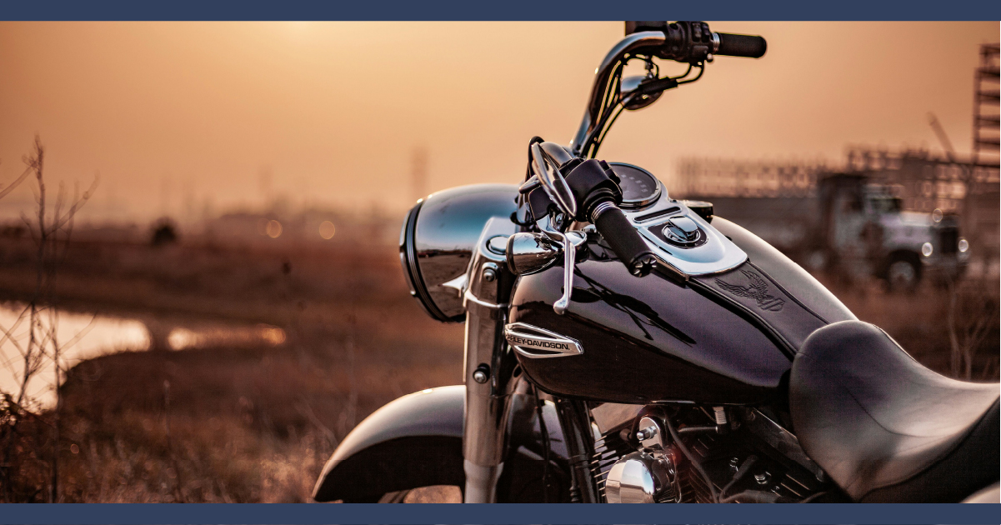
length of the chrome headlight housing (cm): 26.2
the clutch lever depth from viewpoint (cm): 110.3
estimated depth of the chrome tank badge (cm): 118.7
